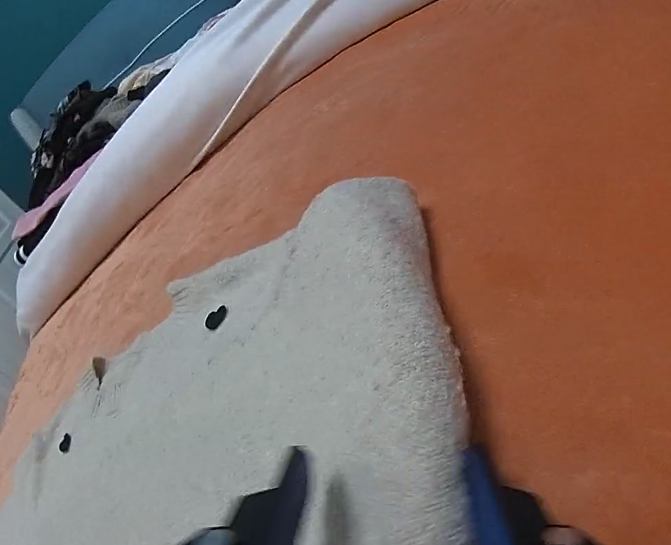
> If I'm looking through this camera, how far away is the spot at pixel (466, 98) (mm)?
303
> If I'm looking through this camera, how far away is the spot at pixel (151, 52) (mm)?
1280
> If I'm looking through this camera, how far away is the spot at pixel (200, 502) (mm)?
169
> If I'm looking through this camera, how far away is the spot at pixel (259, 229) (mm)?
343
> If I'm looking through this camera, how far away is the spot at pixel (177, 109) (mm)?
675
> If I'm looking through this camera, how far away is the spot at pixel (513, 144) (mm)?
227
